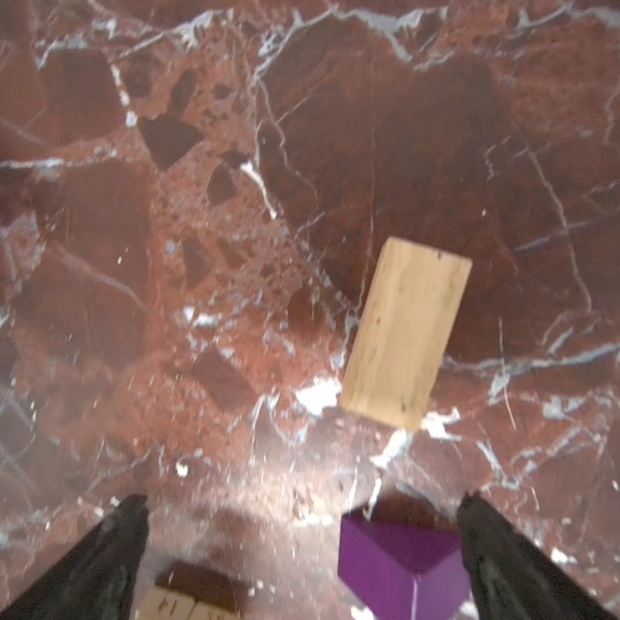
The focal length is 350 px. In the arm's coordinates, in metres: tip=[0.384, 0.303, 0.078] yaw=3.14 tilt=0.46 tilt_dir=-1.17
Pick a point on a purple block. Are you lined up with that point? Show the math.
Purple block: pixel (401, 563)
Where the gripper would land: (322, 422)
Error right in the picture ~ 0.033 m
Error up in the picture ~ -0.043 m
Picture right, in the arm's axes = (cos(yaw), sin(yaw)) = (cos(3.14), sin(3.14)) = (-1.000, 0.002)
Picture up, in the arm's axes = (-sin(yaw), cos(yaw)) = (-0.002, -1.000)
Move = error right * picture right + error up * picture up = 0.033 * (-1.000, 0.002) + (-0.043) * (-0.002, -1.000) = (-0.033, 0.043) m
Goal = tip + move = (0.384, 0.303) + (-0.033, 0.043) = (0.351, 0.346) m
Length of the move = sqrt((-0.033)**2 + 0.043**2) = 0.054 m
Lined up (within 0.02 m)? 0.054 >= 0.02, so no
